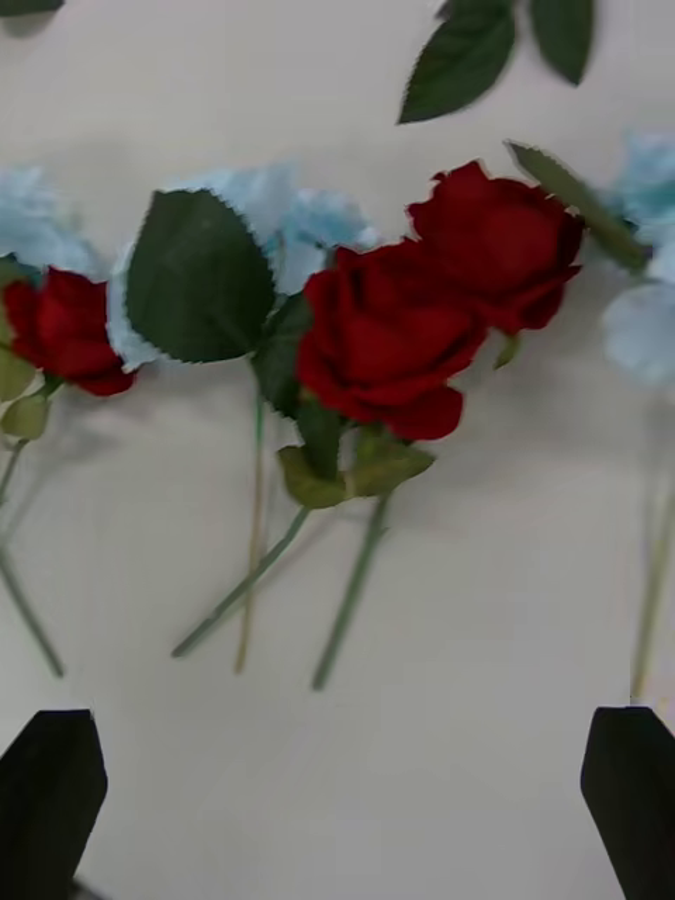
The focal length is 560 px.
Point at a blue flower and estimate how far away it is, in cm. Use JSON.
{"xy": [296, 235], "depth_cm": 30.6}
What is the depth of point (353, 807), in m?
0.339
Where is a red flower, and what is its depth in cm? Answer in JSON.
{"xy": [386, 335], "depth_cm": 25.7}
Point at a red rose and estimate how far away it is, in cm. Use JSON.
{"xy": [63, 326], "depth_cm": 34.2}
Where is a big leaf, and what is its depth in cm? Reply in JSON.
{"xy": [193, 276], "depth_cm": 29.2}
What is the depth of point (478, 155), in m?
0.310
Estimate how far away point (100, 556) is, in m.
0.416
